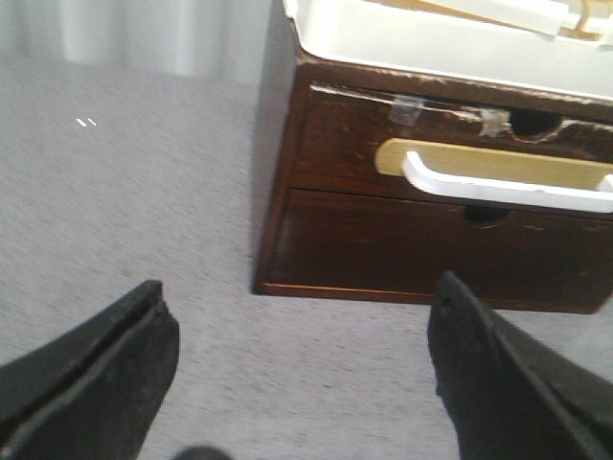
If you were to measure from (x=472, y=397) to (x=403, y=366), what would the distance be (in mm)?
299

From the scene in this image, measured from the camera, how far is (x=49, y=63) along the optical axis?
68.0 centimetres

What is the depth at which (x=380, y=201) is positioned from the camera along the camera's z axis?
1.154 feet

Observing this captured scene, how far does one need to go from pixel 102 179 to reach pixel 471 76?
14.67 inches

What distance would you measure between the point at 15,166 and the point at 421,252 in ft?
1.345

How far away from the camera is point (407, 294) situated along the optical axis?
1.381 ft

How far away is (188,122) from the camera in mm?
616

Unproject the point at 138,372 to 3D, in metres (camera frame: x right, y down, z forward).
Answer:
(-0.032, 0.031, 0.091)

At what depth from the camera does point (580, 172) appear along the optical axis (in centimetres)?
34.7

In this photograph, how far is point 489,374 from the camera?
0.087 metres

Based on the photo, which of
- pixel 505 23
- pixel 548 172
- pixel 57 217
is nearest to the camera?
pixel 505 23

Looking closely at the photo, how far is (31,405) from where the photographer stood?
63 mm

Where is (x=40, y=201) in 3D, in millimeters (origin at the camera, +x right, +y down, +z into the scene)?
(-252, -7, 447)

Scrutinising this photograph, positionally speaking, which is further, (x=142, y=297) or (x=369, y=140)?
(x=369, y=140)

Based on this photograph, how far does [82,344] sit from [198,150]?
0.506 m

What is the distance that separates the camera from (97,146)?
53.6cm

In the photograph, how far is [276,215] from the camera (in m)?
0.355

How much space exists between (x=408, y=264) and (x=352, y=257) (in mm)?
50

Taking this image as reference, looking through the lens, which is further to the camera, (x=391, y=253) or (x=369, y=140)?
(x=391, y=253)

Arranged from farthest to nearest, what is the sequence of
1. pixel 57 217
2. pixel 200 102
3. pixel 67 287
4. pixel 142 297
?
pixel 200 102 → pixel 57 217 → pixel 67 287 → pixel 142 297

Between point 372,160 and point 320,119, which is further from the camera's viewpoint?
point 372,160

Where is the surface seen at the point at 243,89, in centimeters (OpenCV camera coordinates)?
(-9.8, -18.4, 72.7)
